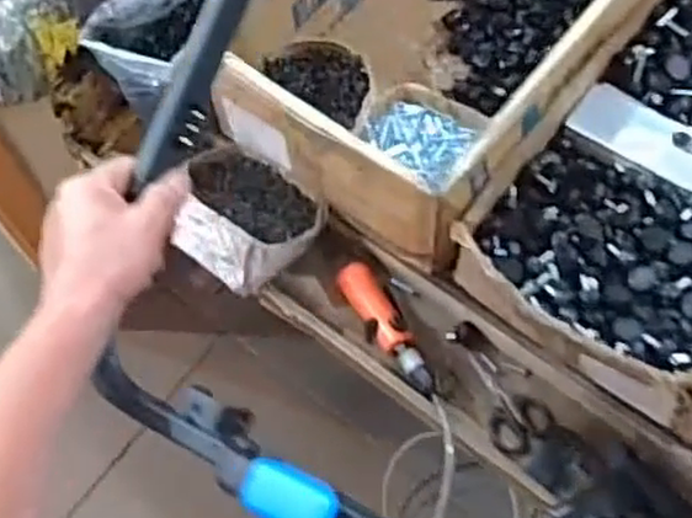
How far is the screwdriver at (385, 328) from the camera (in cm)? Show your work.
Opposite edges: (344, 265), (434, 392)
Real size across the line of sight ≈ 17.8 cm
Size in the image = √((434 - 344)² + (392 - 265)²) = 156 px
Focal length ≈ 880 px
Depth = focal length · real size / size in the image = 880 · 17.8 / 156 = 100.4 cm
